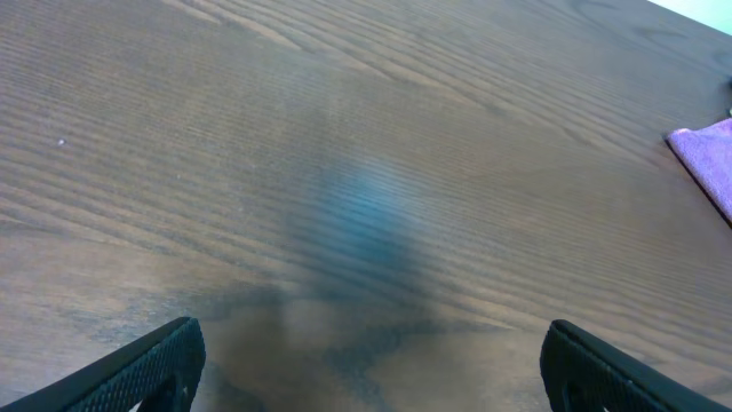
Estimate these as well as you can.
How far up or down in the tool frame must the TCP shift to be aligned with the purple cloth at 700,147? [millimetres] It's 33 millimetres down in the gripper's frame.
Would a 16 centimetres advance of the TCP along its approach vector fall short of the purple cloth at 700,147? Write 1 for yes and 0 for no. 1
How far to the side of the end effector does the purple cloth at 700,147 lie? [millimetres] Just about 324 millimetres right.
